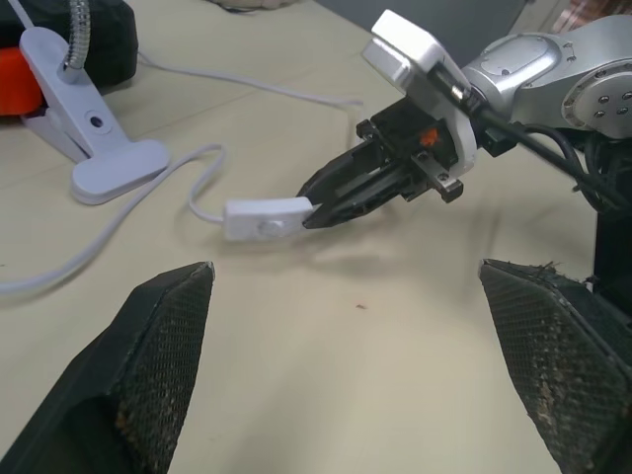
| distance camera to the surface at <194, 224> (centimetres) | 27.3 |
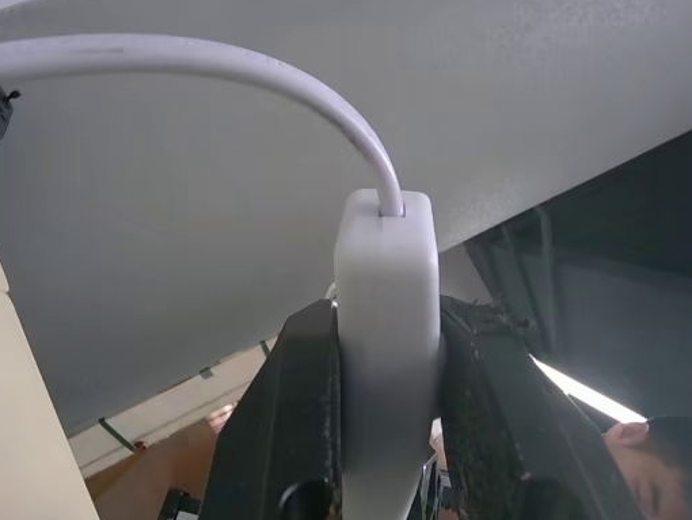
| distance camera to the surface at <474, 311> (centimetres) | 8.7 |
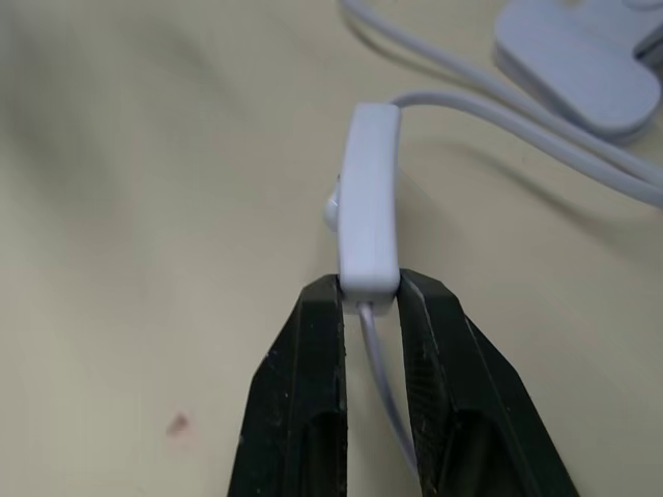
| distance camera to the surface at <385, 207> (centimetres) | 9.6 |
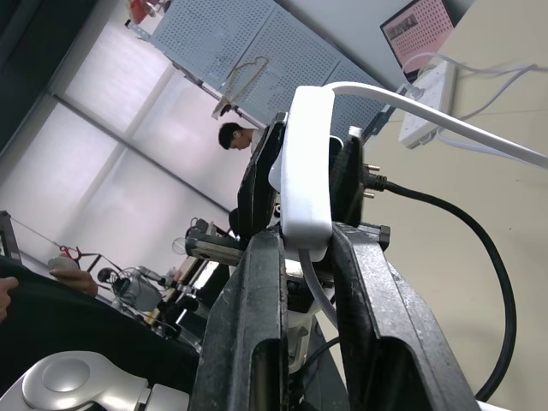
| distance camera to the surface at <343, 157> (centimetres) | 14.5 |
